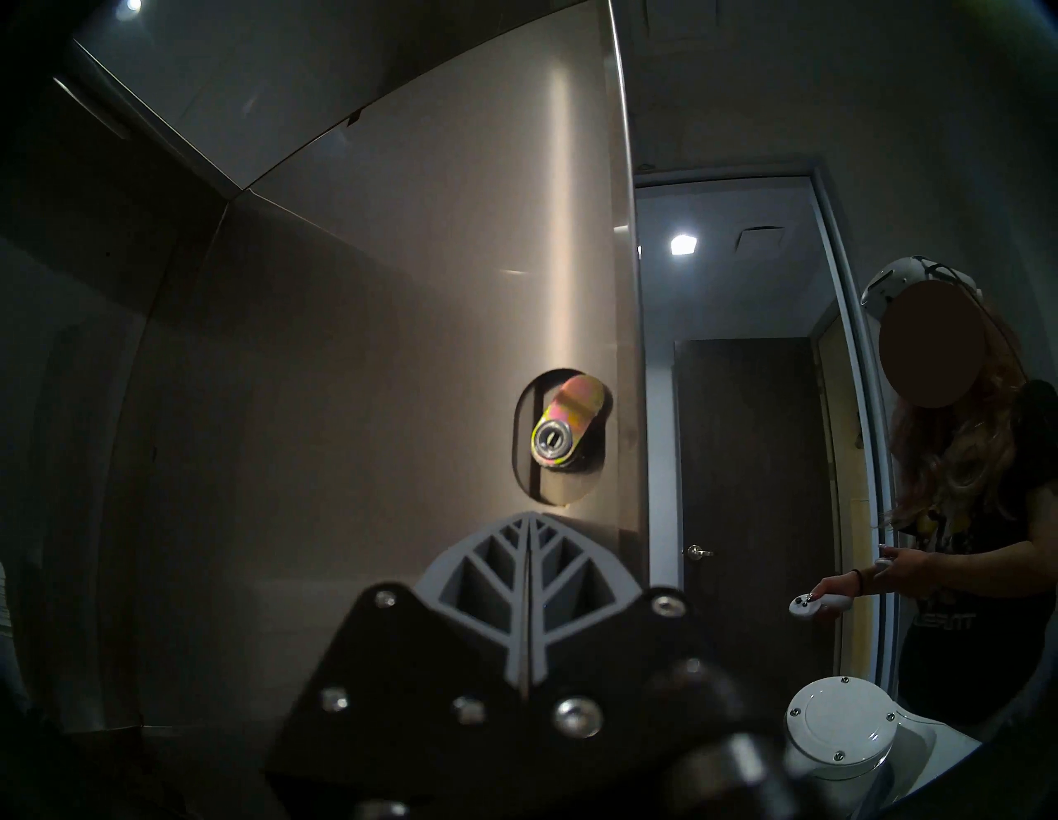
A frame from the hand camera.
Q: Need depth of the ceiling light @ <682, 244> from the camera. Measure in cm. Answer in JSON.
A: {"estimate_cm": 220.7}
